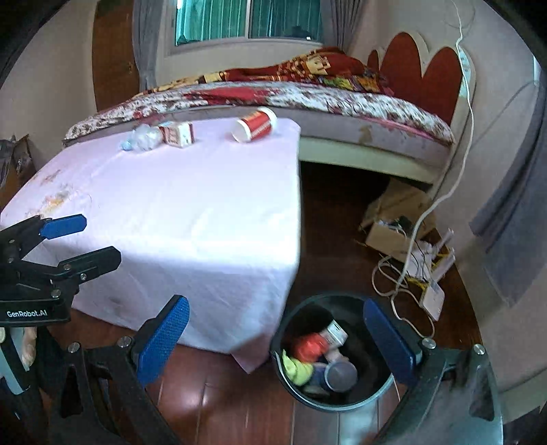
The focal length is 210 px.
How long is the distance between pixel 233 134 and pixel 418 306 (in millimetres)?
802

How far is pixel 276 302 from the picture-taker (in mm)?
248

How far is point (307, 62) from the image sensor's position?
3.553 feet

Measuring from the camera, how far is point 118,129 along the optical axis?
622mm

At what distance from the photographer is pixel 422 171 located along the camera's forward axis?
0.72 meters

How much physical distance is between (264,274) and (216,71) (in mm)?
2203

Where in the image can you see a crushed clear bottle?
[142, 139]

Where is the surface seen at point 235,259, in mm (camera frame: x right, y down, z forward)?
(-39, 23, 204)

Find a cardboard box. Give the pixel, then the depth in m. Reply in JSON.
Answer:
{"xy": [386, 233], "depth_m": 0.735}

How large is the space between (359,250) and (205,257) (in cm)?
72.5

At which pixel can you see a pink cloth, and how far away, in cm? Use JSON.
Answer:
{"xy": [171, 205], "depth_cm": 25.3}

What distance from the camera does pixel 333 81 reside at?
1079mm

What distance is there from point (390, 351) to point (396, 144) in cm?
81.7

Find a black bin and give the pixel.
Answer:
(342, 404)

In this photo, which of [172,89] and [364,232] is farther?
[172,89]

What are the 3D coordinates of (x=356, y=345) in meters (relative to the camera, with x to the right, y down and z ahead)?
(0.203, 0.274, 0.451)

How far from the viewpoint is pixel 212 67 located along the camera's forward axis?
1517mm

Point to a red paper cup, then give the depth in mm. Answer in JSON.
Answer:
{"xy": [255, 125], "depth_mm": 384}

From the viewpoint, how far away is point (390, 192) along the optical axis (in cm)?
87.7

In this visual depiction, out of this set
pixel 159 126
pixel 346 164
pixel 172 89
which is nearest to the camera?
pixel 159 126

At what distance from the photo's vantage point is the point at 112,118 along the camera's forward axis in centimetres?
59.5

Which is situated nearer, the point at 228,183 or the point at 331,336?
the point at 228,183

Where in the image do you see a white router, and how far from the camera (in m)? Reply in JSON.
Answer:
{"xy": [434, 298], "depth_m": 0.590}
